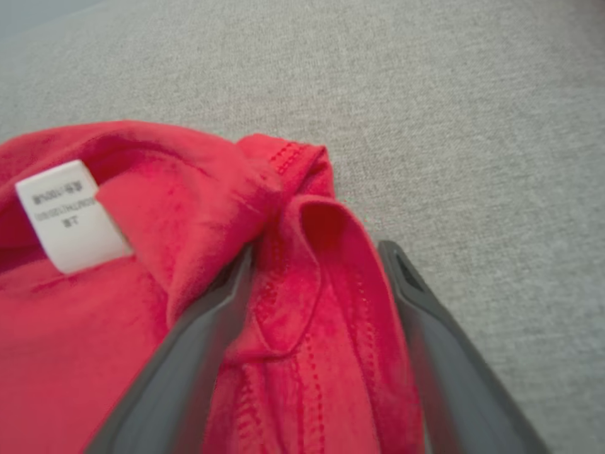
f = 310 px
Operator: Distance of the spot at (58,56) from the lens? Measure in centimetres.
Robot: 22.5 cm.
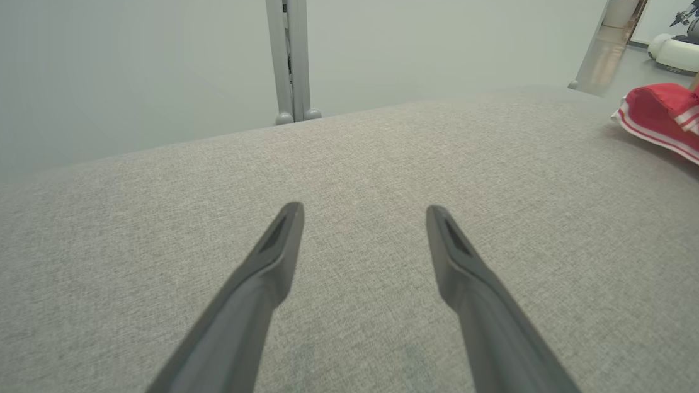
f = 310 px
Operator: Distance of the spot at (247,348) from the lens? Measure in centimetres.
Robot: 6.6 cm.
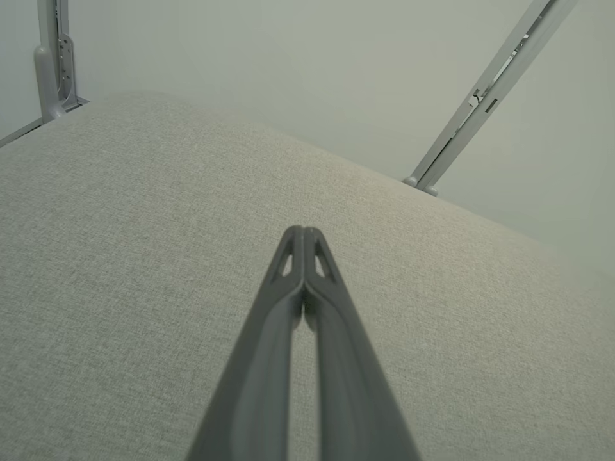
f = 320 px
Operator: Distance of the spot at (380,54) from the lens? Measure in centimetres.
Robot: 70.5 cm.
